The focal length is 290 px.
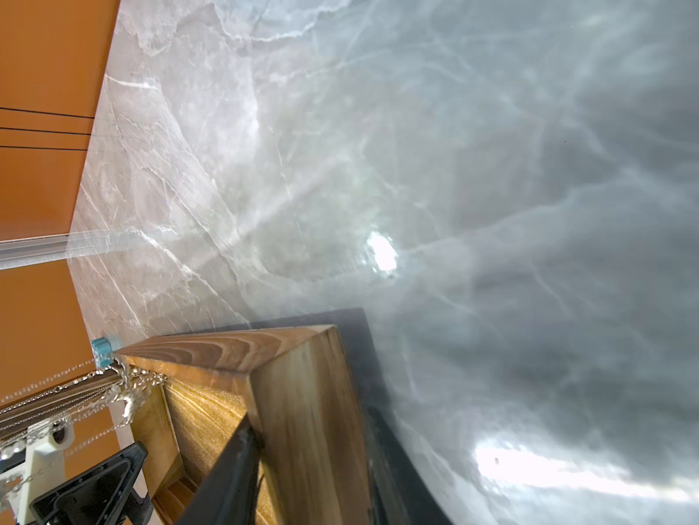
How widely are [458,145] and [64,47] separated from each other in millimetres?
397

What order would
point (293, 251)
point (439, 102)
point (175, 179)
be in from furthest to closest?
point (175, 179) > point (293, 251) > point (439, 102)

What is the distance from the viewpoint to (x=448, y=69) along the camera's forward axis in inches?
3.56

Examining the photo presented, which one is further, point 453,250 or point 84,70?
point 84,70

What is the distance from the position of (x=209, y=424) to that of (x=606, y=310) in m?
0.243

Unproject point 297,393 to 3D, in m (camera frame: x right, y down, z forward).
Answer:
(-0.017, 0.038, 0.090)

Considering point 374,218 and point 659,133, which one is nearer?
point 659,133

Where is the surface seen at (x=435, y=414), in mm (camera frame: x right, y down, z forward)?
(31, 53, 115)

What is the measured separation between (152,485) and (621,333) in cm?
37.8

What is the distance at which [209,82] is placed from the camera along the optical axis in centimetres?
15.8

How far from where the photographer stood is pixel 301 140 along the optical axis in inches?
5.02

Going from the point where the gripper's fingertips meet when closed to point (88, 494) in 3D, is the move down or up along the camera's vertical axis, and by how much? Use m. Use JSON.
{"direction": "down", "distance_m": 0.136}

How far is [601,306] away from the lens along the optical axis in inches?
3.24

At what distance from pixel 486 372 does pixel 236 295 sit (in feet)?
0.464

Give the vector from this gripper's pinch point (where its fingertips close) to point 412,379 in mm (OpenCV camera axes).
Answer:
(35, -7, 23)

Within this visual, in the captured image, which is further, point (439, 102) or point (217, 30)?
point (217, 30)

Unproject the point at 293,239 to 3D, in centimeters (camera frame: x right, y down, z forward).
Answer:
(-2.8, -1.1, 14.1)

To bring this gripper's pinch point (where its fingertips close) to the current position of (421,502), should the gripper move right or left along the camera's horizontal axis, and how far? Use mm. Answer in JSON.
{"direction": "right", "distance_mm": 26}

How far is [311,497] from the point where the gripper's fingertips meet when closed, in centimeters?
1.8

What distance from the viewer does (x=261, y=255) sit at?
0.519ft

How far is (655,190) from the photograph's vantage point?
0.073 m

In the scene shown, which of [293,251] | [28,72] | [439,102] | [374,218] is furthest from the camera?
[28,72]

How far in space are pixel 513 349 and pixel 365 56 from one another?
0.102m

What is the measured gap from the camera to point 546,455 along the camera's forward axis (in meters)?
0.097

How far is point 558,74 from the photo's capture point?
7.8cm

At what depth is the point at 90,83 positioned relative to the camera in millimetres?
302

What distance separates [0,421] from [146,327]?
13.3cm
